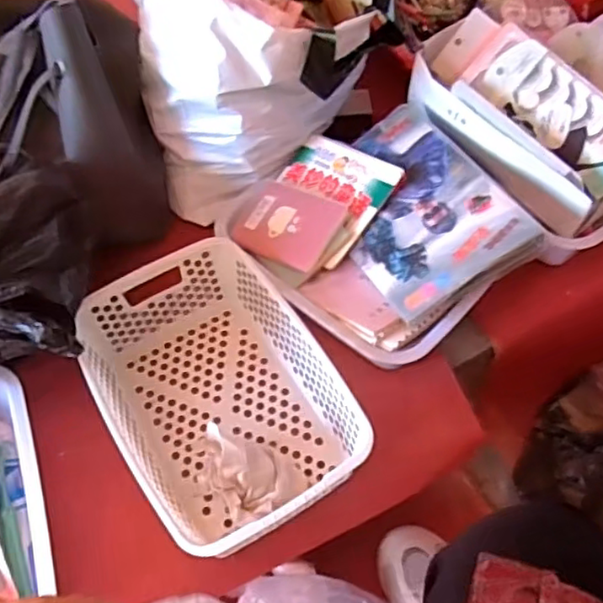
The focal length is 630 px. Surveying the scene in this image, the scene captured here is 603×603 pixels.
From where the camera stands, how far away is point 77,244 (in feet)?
2.13

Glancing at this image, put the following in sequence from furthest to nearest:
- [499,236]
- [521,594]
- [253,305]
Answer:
1. [253,305]
2. [499,236]
3. [521,594]

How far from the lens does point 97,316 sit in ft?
2.16

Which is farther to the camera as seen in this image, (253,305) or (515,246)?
(253,305)

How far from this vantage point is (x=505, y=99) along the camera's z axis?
70.0 cm

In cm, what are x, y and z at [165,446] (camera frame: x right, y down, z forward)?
(-14.1, 15.1, 64.7)

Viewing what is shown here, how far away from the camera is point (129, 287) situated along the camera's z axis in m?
0.67

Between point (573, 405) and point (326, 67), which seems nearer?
point (326, 67)

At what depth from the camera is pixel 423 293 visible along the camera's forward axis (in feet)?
2.05

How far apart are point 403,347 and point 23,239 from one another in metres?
0.38

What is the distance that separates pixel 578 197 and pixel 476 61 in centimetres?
20.1

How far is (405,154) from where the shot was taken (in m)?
0.72

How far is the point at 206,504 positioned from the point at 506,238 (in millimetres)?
396

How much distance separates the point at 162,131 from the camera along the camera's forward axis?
0.77 metres

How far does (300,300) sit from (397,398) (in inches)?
5.85

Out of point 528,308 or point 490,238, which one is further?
point 528,308

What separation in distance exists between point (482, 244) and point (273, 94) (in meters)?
0.27

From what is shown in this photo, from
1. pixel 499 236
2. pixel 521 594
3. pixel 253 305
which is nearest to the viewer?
pixel 521 594

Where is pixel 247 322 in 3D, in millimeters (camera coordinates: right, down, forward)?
(-62, 25, 726)

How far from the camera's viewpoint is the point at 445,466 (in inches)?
26.09

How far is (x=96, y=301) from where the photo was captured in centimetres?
64.9

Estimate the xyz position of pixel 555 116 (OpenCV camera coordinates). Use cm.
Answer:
(27.5, -19.9, 68.4)

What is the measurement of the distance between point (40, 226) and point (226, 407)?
25.7 cm
